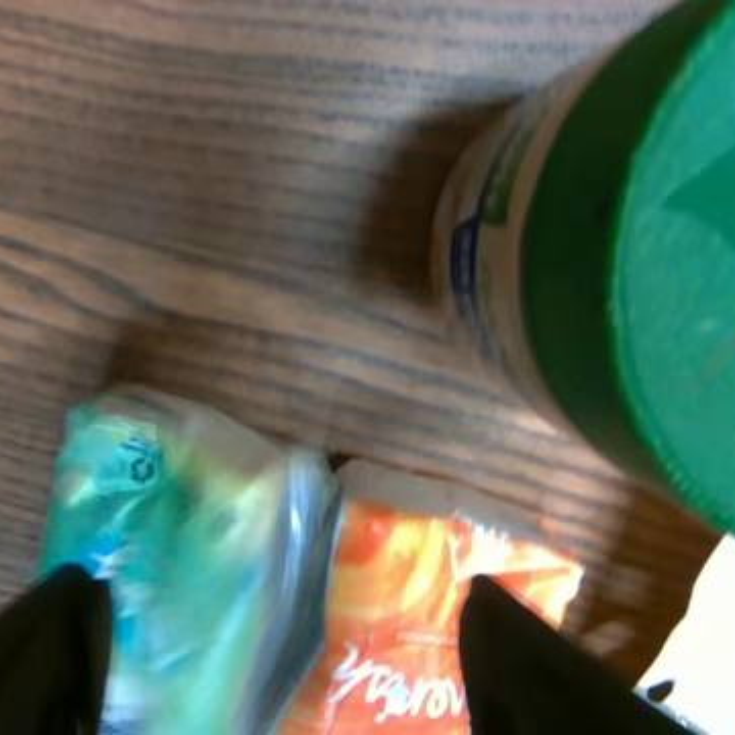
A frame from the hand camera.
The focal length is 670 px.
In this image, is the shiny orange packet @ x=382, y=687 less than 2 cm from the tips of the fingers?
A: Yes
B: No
B
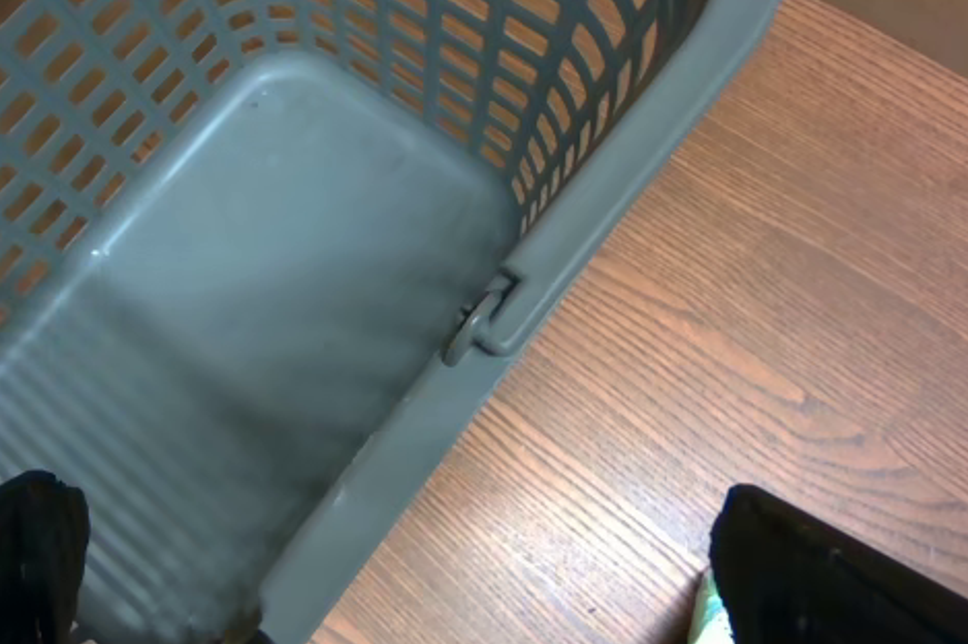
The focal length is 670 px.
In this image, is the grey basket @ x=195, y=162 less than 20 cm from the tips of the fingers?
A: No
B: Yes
A
